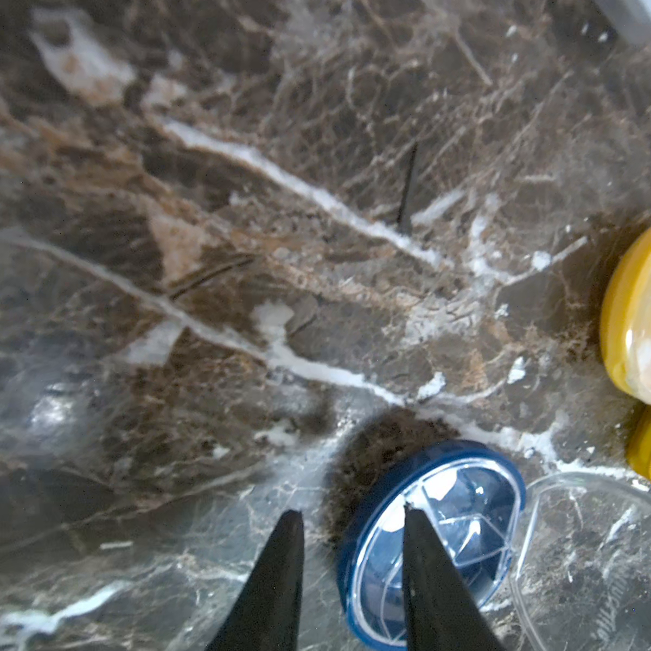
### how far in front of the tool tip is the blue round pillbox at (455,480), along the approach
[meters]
0.030 meters.

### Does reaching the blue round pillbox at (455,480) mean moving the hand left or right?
Right.

